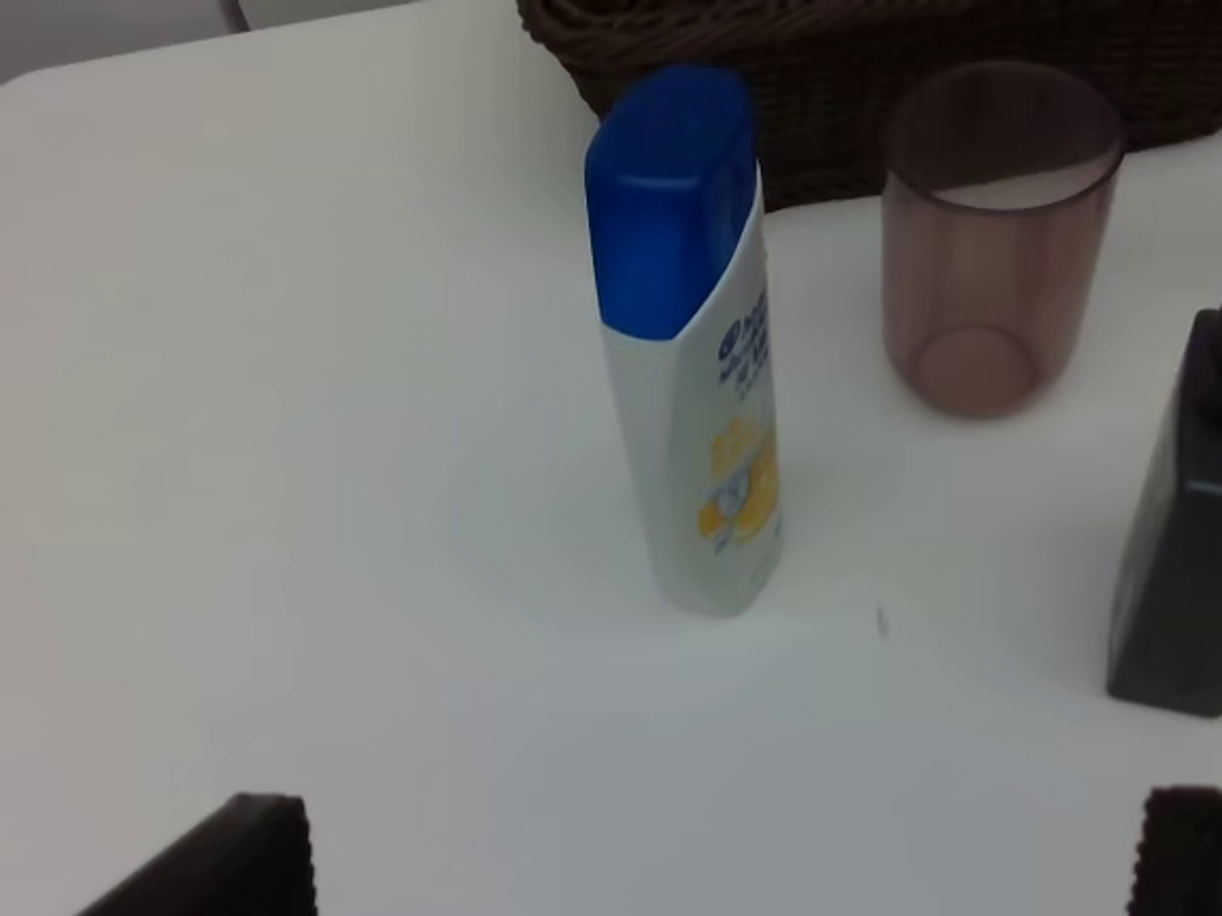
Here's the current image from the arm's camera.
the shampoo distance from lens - 31.1 cm.
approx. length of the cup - 11.5 cm.
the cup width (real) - 6.6 cm.
